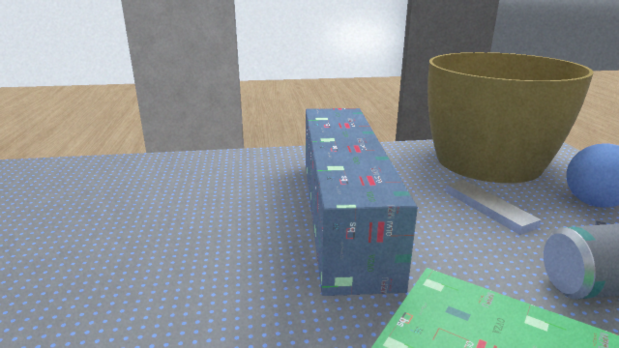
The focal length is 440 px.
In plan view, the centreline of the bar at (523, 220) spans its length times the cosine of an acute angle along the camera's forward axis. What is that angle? 27 deg.
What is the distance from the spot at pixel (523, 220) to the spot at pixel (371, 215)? 20 cm.
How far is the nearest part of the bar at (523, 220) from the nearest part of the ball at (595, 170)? 7 cm.
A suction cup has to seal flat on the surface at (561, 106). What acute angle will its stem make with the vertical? 85 deg.
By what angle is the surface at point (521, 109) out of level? 85 deg.
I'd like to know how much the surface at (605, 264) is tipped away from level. 57 deg.
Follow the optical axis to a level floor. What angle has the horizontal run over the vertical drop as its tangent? 65 deg.
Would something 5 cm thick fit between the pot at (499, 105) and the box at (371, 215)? Yep.
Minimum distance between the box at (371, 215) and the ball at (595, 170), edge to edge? 21 cm.
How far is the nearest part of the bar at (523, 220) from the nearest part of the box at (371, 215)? 9 cm.
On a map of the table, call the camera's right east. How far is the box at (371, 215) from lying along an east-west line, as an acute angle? 87 deg.
